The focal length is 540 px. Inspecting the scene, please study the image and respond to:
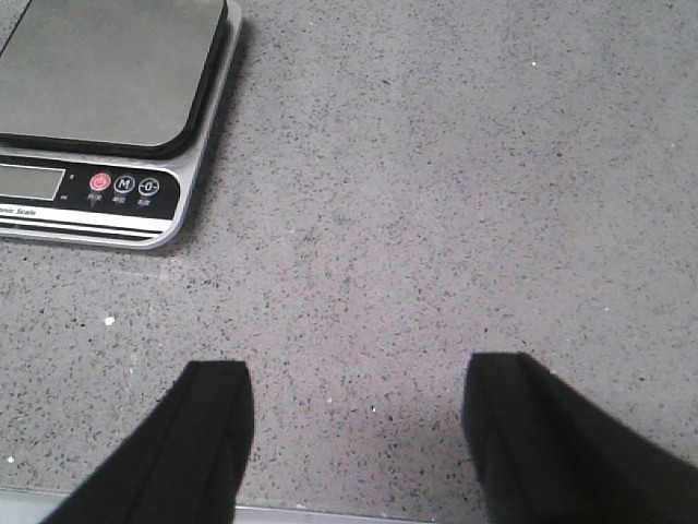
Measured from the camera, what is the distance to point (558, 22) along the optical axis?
16.00 inches

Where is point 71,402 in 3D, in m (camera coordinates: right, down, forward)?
(-0.141, 0.078, 0.278)

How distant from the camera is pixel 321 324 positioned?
29.5cm

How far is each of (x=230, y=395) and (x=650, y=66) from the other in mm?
405

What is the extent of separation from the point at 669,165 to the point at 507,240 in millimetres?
121

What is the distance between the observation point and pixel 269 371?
0.931 feet

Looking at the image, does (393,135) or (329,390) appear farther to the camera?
(393,135)

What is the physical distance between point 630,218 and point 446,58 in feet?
0.552

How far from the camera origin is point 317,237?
0.321 m

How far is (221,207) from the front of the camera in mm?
332

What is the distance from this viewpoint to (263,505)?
0.254 meters

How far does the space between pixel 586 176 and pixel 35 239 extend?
339 mm

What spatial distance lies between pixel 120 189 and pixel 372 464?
0.206 meters

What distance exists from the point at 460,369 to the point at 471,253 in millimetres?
70

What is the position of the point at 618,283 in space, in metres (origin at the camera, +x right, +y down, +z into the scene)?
(0.154, 0.019, 0.305)

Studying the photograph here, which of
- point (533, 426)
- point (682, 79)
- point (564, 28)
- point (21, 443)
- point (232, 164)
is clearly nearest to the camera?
point (533, 426)

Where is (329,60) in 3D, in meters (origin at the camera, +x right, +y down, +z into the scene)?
(-0.011, -0.137, 0.390)

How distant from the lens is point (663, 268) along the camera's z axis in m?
0.309

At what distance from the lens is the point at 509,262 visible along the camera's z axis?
0.312 m

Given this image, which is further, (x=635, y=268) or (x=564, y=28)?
(x=564, y=28)

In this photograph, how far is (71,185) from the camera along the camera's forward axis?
315 mm

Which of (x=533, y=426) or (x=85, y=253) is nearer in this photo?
(x=533, y=426)

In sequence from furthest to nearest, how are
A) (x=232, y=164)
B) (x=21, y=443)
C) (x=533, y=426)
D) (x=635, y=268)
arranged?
(x=232, y=164)
(x=635, y=268)
(x=21, y=443)
(x=533, y=426)
